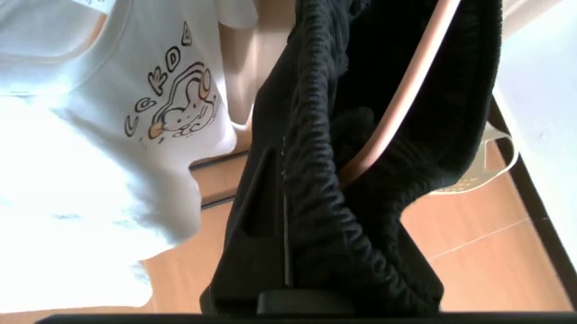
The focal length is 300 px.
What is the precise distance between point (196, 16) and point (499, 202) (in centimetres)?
156.7

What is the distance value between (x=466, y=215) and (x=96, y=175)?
152.7cm

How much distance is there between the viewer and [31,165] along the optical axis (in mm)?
201

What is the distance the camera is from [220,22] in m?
0.56

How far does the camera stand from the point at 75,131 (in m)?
0.24

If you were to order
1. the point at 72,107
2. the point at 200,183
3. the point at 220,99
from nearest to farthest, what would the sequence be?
the point at 72,107, the point at 220,99, the point at 200,183

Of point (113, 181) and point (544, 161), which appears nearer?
point (113, 181)

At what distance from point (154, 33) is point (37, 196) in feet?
0.67

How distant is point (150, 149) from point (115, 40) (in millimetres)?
241

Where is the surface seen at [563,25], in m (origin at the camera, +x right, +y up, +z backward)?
(1.011, 0.501, -1.053)

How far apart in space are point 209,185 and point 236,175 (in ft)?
0.40

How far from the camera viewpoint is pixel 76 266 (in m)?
0.25

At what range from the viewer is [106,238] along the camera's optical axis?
0.29 meters

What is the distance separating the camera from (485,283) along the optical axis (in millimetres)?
1304

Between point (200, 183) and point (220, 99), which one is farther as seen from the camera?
point (200, 183)

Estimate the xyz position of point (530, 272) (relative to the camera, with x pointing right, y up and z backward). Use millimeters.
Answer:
(1122, -498, -1325)

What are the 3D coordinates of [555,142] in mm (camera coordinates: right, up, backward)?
(1112, 86, -1190)

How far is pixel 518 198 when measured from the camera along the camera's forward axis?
55.98 inches

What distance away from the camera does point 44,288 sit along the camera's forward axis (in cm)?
22.8

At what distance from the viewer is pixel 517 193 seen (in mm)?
1420

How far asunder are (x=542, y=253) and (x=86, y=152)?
1803mm

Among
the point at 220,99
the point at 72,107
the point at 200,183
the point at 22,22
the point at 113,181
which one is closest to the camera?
the point at 22,22
